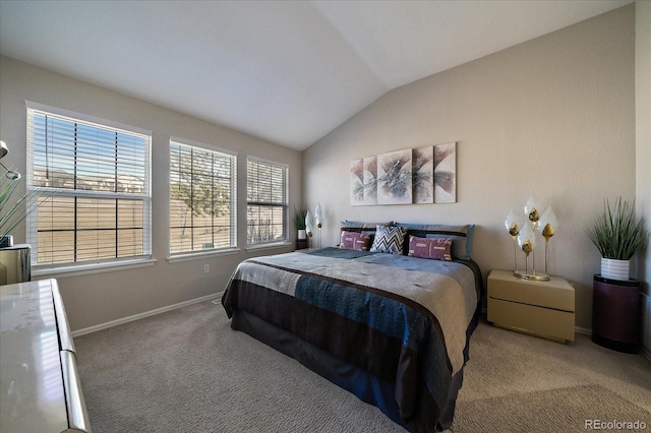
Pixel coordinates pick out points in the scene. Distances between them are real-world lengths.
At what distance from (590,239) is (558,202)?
1.41 feet

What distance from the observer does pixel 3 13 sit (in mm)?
1729

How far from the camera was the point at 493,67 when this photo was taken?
111 inches

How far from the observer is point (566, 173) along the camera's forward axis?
2459 millimetres

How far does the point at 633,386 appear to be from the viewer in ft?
5.31

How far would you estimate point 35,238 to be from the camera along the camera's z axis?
7.01ft

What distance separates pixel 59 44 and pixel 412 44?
3.27 metres

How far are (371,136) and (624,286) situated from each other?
10.2 ft

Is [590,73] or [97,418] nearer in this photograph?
[97,418]

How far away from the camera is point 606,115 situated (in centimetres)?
228

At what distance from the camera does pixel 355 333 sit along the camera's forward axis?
156 cm

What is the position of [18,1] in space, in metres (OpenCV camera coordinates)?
(-2.14, -1.50, 1.68)

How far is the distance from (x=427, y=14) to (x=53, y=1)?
9.86 ft

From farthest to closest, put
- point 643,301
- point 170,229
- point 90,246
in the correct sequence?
point 170,229
point 90,246
point 643,301

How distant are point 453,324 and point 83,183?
349 cm

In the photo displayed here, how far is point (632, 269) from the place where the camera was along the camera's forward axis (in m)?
2.20

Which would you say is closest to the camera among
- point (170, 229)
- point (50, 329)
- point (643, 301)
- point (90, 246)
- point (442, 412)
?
point (50, 329)

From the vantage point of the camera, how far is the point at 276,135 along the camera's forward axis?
13.1ft

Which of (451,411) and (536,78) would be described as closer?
(451,411)

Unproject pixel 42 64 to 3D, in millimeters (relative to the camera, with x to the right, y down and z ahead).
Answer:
(-2508, -1346, 2127)

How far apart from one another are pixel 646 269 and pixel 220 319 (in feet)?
13.1

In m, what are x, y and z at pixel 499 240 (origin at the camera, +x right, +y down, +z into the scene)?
(2.03, 0.28, 2.80)

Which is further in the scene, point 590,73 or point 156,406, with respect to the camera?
point 590,73
